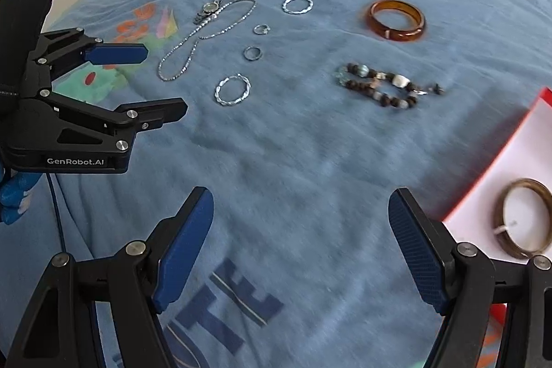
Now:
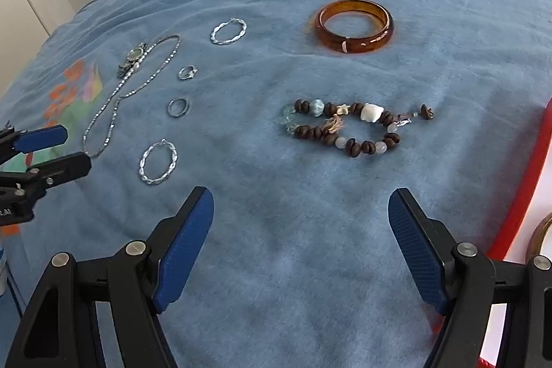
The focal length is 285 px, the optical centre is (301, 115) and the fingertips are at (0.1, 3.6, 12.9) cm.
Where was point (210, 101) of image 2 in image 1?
[281, 53]
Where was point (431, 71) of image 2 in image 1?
[446, 63]
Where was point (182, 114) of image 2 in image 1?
[256, 58]
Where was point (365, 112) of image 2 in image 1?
[396, 80]
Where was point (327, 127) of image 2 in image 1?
[369, 83]
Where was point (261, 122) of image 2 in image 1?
[321, 73]
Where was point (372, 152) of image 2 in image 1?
[397, 106]
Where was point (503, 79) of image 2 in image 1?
[499, 81]
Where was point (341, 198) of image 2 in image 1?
[373, 130]
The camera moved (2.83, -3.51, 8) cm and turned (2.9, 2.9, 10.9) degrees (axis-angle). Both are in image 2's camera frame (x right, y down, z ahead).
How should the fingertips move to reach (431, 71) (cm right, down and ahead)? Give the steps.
In image 1: (446, 63)
Lens distortion: too large to triangulate
Depth ≈ 21.4 cm
Right of the camera ≈ 10.7 cm
Down from the camera ≈ -3.6 cm
Offset = (right, down, depth) - fingertips = (10.7, -3.6, 21.4) - (0.1, 3.6, 12.9) = (10.6, -7.2, 8.5) cm
Between the fingers? no
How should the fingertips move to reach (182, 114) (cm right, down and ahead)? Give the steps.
In image 1: (256, 58)
Lens distortion: too large to triangulate
Depth ≈ 23.5 cm
Right of the camera ≈ -10.4 cm
Down from the camera ≈ -0.2 cm
Offset = (right, down, depth) - fingertips = (-10.4, -0.2, 23.5) - (0.1, 3.6, 12.9) = (-10.5, -3.8, 10.6) cm
Between the fingers? no
